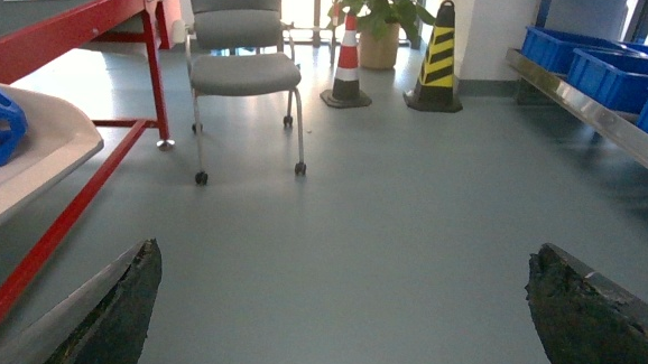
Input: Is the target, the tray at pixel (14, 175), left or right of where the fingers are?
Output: Left
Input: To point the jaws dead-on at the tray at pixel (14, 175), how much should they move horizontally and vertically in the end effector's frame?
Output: Left by 20.1 centimeters, down by 8.9 centimeters
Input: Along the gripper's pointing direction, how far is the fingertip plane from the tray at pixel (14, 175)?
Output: Approximately 16.9 centimeters
